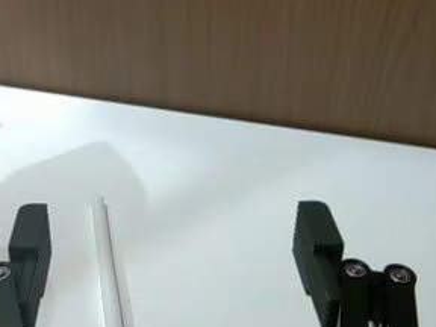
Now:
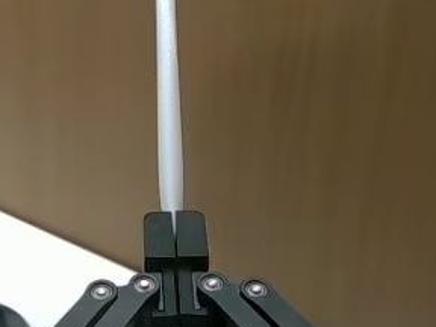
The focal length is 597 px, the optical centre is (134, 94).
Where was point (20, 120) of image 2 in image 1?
out of view
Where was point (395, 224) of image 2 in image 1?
out of view
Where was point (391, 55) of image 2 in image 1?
out of view
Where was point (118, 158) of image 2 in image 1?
out of view
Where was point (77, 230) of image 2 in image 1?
out of view
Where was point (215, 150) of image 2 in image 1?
out of view
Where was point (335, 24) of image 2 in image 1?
out of view
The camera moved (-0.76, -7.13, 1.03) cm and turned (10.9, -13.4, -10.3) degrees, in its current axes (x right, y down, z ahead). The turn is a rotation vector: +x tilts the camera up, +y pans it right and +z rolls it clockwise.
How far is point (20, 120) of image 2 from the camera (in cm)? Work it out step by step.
In image 1: out of view, so can't triangulate
Depth by eye ≈ 54.0 cm
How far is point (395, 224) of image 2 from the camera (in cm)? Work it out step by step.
In image 1: out of view, so can't triangulate
Depth by eye ≈ 36.3 cm
